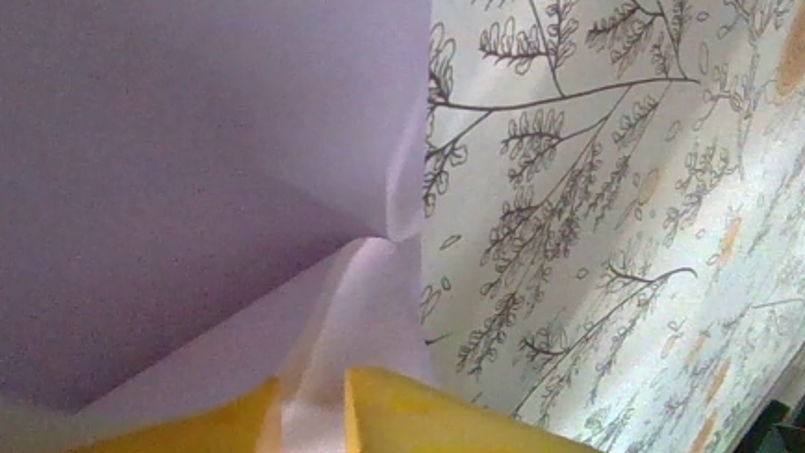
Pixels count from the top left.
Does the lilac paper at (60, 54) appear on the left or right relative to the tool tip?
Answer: left
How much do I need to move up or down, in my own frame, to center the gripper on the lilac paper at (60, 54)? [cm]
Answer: 5.3 up
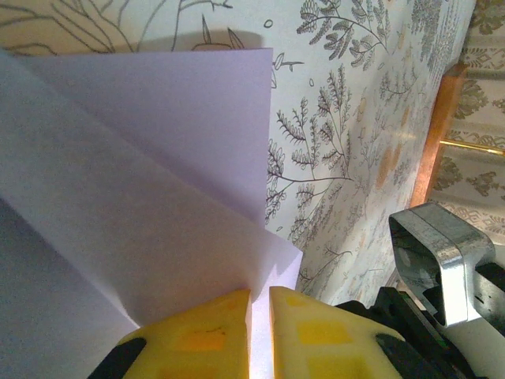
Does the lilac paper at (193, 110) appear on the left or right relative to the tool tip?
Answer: left
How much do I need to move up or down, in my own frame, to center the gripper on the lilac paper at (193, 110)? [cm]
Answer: 5.7 up
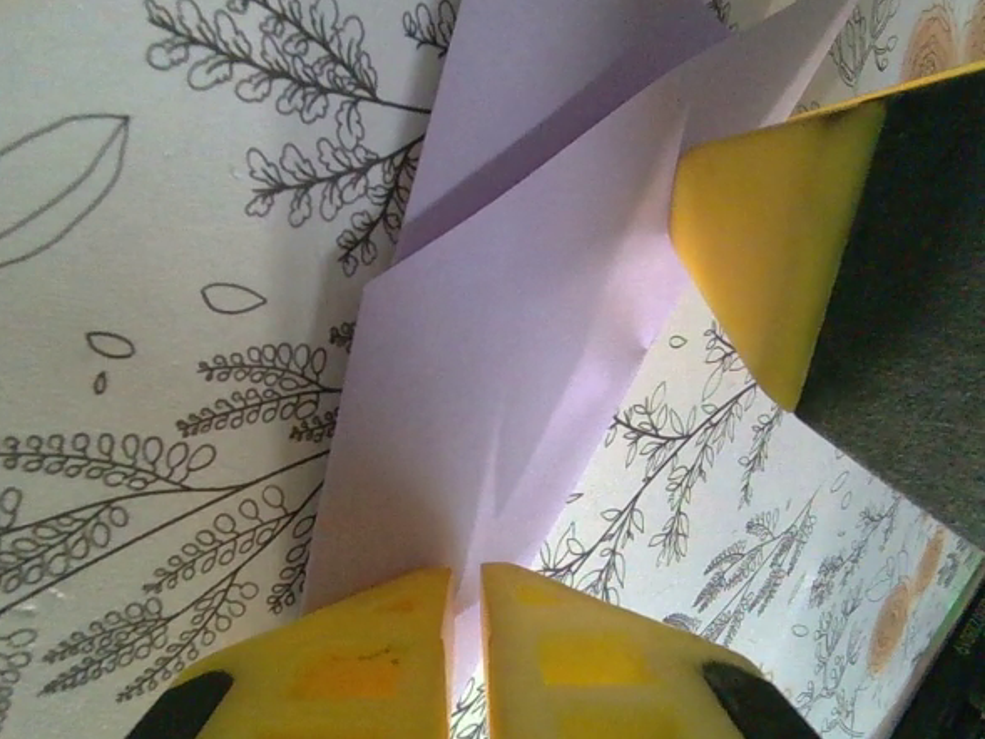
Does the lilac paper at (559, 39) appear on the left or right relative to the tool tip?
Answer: right
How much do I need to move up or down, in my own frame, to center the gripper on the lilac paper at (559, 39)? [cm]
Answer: 7.2 up
